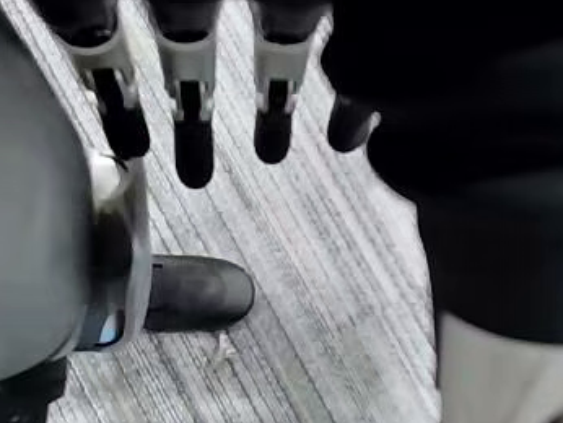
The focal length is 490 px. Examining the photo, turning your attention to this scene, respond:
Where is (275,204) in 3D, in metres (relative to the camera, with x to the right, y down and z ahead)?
(-0.005, -0.006, 0.465)

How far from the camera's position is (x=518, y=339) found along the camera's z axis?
6.3 centimetres

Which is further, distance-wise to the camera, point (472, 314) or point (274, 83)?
point (274, 83)

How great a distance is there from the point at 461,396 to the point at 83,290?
0.107m

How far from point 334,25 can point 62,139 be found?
0.286 ft

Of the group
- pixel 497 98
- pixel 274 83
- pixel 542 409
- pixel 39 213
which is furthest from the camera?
pixel 274 83

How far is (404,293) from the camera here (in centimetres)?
46.9

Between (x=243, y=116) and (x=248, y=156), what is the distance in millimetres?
41

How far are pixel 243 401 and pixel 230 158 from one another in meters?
0.222

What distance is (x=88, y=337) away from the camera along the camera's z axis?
0.157 metres

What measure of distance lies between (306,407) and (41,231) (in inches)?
14.20

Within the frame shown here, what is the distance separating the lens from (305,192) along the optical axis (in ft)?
1.559

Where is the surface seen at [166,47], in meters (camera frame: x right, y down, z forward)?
(-0.029, -0.040, 0.126)

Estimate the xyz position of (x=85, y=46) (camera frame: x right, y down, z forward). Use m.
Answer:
(-0.045, -0.037, 0.114)

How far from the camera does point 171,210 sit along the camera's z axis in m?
0.441

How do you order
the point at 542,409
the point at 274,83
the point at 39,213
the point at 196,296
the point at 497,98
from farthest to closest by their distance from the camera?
the point at 196,296, the point at 274,83, the point at 39,213, the point at 542,409, the point at 497,98

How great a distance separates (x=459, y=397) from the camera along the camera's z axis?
0.075m

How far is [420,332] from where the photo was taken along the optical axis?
0.462m

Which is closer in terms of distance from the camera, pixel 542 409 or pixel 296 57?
pixel 542 409

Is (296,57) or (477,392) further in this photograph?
(296,57)

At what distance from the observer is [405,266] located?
0.477 m

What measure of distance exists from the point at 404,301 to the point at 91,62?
0.401 meters

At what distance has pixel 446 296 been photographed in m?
0.065
